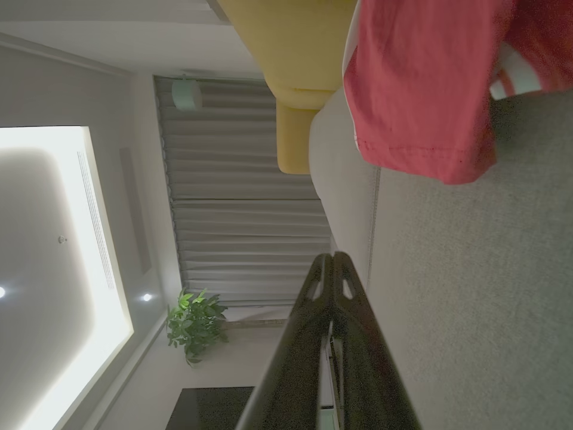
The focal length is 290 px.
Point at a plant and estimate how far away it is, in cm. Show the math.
Position in the image: (195, 317)
Edge pixels: (196, 298), (198, 362)
Size in pixels = sqrt((198 - 196)**2 + (362 - 298)**2) = 64 px
Physical size ~ 76.2 cm
Distance from the camera = focal length * physical size / size in pixels = 290 * 76.2 / 64 = 345.3 cm
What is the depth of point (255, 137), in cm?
357.7
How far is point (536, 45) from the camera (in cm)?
11.4
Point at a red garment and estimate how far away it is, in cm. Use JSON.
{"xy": [421, 72], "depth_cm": 15.6}
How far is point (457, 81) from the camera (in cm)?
13.8
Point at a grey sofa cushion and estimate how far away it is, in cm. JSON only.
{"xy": [344, 177], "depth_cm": 74.5}
